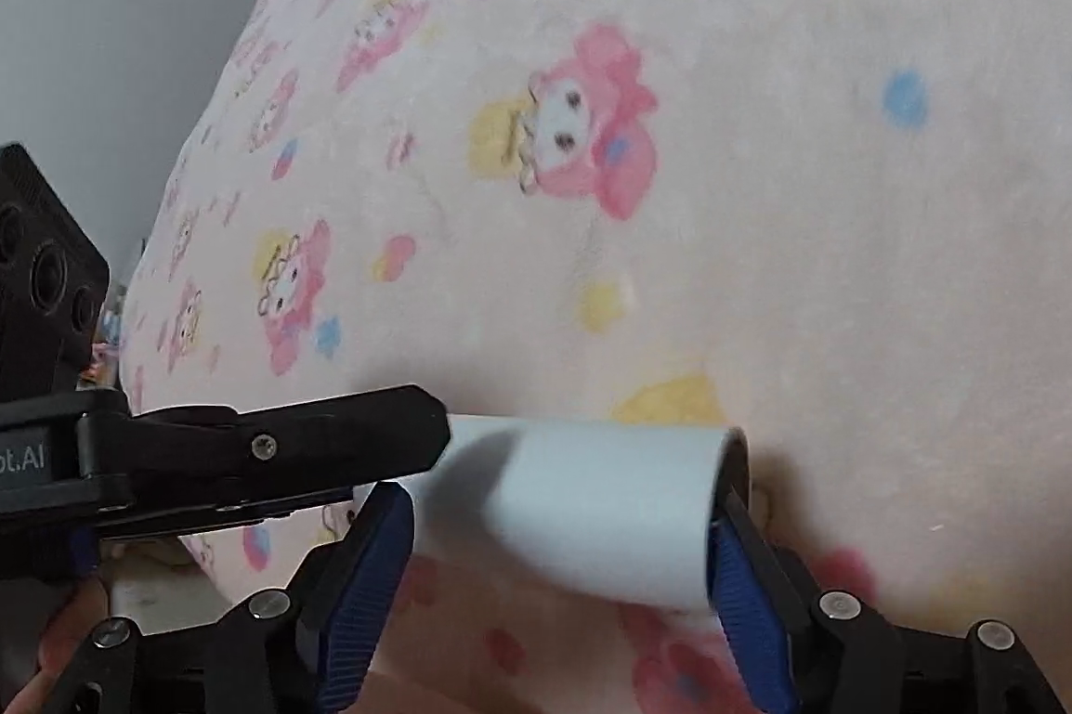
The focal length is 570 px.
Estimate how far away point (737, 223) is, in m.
0.16
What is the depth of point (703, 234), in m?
0.16
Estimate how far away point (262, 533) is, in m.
0.28
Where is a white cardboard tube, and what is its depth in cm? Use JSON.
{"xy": [585, 505], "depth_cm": 11.1}
